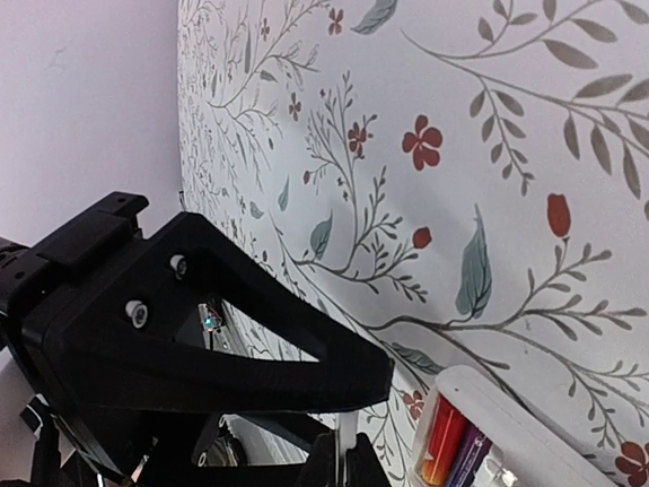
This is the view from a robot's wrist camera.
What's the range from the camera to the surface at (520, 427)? ~3.2 inches.
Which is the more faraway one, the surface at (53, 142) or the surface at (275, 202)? The surface at (53, 142).
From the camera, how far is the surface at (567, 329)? ~3.0 inches.
